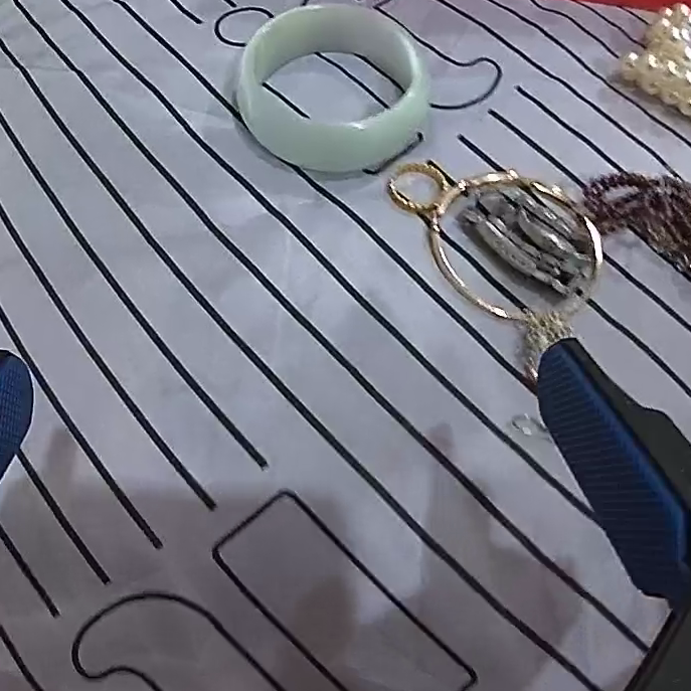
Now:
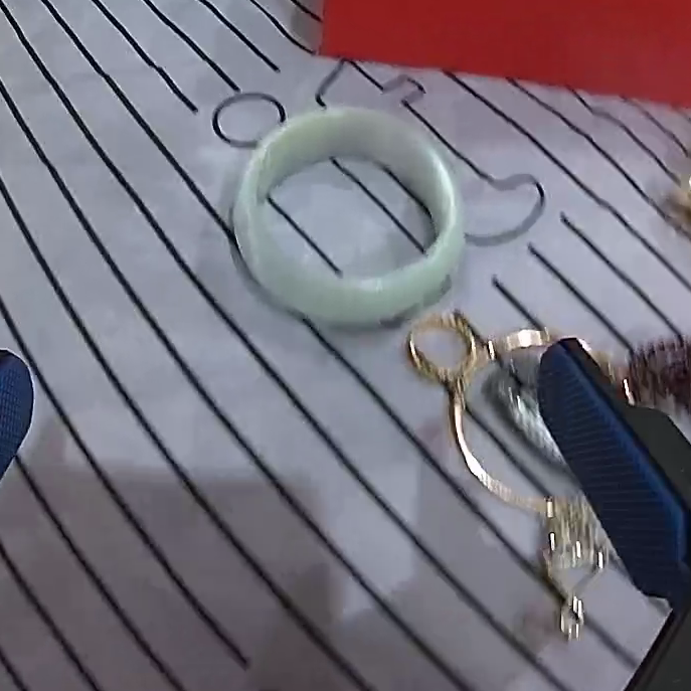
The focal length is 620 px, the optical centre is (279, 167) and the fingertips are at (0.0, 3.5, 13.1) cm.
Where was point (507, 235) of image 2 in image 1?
[470, 103]
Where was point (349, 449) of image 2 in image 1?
[348, 274]
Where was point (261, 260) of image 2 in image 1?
[260, 127]
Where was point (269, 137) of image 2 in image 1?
[259, 30]
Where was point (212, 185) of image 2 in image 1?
[218, 76]
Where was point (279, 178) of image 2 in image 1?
[273, 68]
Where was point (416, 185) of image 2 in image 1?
[388, 67]
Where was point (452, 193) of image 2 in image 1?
[416, 62]
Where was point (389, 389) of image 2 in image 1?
[376, 221]
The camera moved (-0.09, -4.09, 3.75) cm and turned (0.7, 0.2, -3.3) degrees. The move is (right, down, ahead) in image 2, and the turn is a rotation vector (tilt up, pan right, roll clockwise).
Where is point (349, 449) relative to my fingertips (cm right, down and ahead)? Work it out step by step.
In image 1: (348, 274)
Lens distortion: too large to triangulate
Depth ≈ 15.6 cm
Right of the camera ≈ 1.9 cm
Down from the camera ≈ 7.7 cm
Offset = (right, down, depth) − fingertips = (1.9, 7.7, 15.6) − (0.0, 3.5, 13.1) = (1.9, 4.2, 2.5) cm
Between the fingers? no
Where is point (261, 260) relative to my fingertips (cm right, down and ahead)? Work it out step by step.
In image 1: (260, 127)
Lens distortion: small
Corrected for the turn = (260, 127) rotated by (-0.7, -0.2, 3.3) degrees = (260, 134)
Disparity in y = 134 − 260 = -126 px
Pixels from centre = 134 − 167 = -33 px
Depth = (focal length × move down − pixels from centre × move ahead) / disparity = (620 × (-4.09) − (-33) × 3.75) / (-126) = (-2535.8 − (-123.75)) / (-126) = -2412.05 / (-126) = 19.1 cm
Right of the camera = (x − centre x) × depth / focal length = (261 − 279) × 19.1 / 620 = -0.6 cm
Down from the camera = (y − centre y) × depth / focal length = (260 − 167) × 19.1 / 620 = 2.9 cm
Offset = (right, down, depth) − fingertips = (-0.6, 2.9, 19.1) − (0.0, 3.5, 13.1) = (-0.6, -0.6, 6.0) cm
Between the fingers? no
